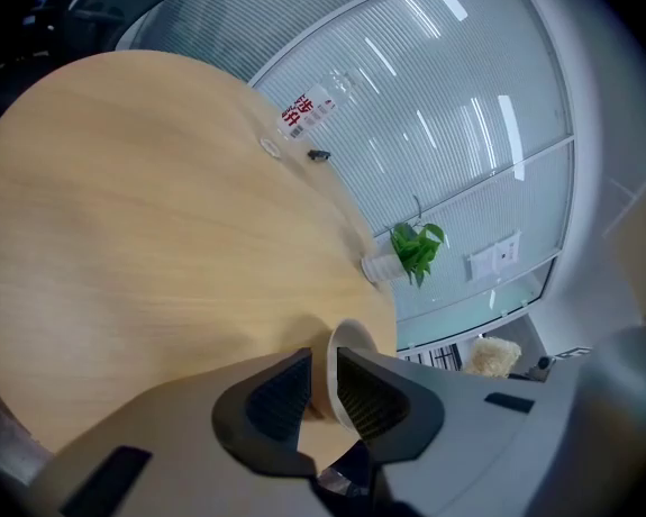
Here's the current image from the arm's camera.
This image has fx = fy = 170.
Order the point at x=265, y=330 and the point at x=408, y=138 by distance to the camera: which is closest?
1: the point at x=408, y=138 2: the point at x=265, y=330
2

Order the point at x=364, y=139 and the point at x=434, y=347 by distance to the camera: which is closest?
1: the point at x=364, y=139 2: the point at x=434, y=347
1

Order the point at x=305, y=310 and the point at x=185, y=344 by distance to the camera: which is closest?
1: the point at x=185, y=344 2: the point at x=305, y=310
1

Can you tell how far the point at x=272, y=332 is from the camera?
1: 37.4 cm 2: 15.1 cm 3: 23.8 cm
2

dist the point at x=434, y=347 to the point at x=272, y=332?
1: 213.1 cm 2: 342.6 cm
1

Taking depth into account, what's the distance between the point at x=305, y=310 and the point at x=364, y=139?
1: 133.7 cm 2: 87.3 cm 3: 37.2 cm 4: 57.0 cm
2

